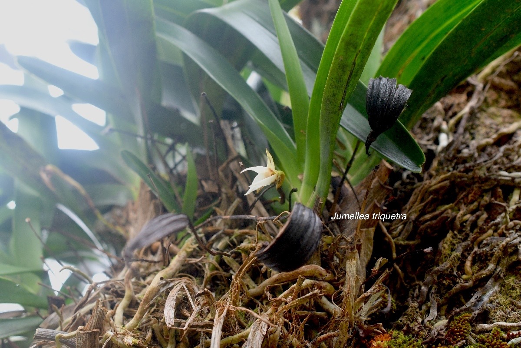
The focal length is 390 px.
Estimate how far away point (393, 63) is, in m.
0.27
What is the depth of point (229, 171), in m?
0.31
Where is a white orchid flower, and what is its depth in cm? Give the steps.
Pixel: (265, 175)
Opposite edges: (244, 193), (274, 169)
Apparent size = √((274 - 244)² + (193 - 169)²) = 38 px
True size ≈ 2.0 cm
Distance = focal length × true size / apparent size = 390 × 2.0 / 38 = 20.5 cm
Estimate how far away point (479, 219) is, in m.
0.26
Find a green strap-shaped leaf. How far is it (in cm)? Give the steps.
Pixel: (234, 90)
Opposite edges: (161, 20), (298, 181)
Apparent size = √((298 - 161)² + (181 - 20)²) = 211 px
True size ≈ 15.6 cm
Distance = focal length × true size / apparent size = 390 × 15.6 / 211 = 28.8 cm
